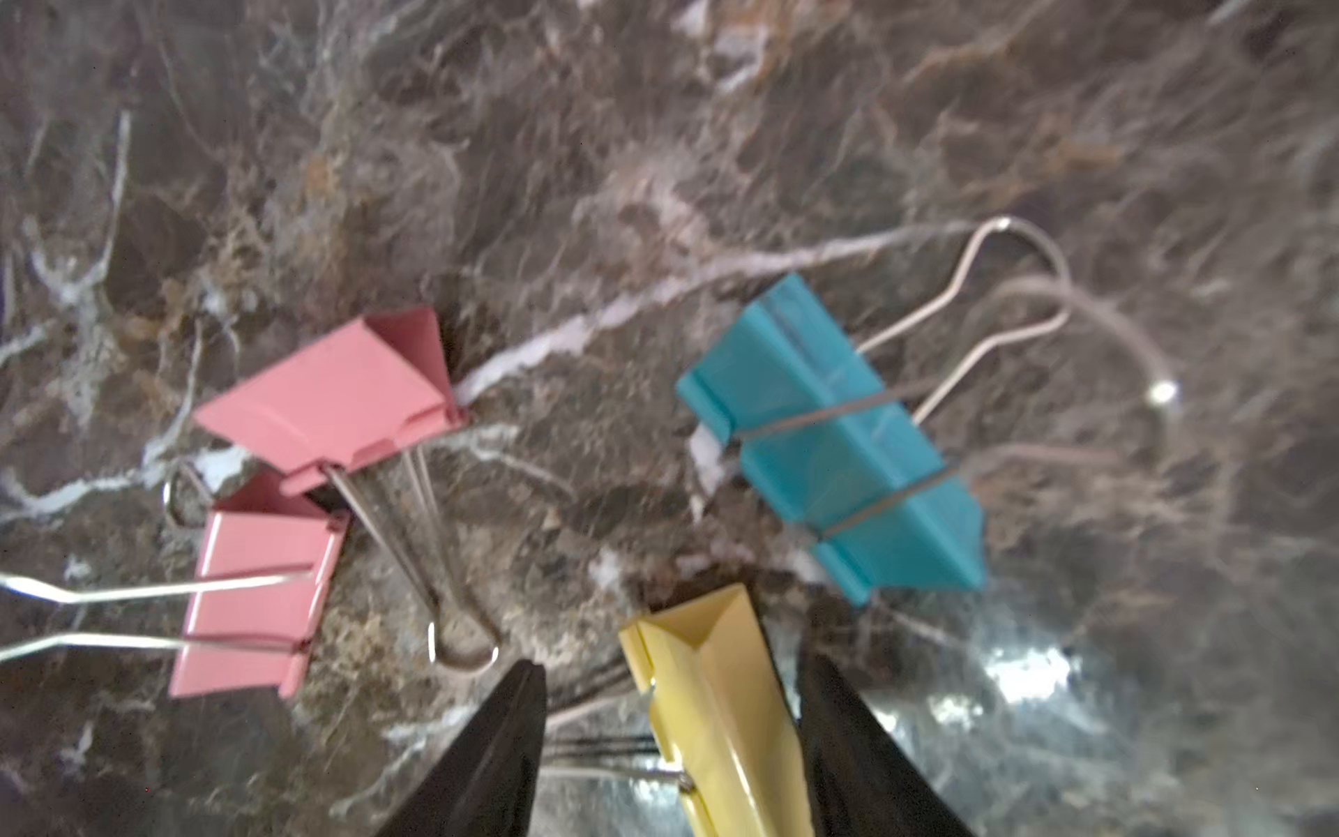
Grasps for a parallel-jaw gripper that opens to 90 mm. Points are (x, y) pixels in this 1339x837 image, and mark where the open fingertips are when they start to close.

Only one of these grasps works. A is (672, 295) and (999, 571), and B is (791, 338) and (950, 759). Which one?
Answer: A

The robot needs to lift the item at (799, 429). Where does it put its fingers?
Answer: [[725, 223], [916, 649]]

